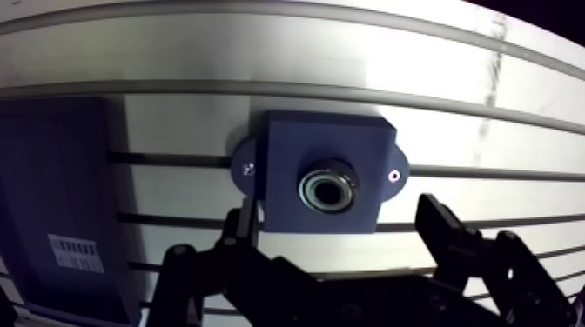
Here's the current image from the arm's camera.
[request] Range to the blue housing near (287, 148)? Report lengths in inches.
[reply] 7 in.
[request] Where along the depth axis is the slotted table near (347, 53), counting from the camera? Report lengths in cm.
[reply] 19 cm.
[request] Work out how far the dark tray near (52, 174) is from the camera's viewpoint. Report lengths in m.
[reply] 0.21 m.
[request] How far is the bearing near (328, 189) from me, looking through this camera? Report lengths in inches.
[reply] 8 in.
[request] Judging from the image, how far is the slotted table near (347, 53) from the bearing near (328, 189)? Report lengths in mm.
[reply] 82 mm.
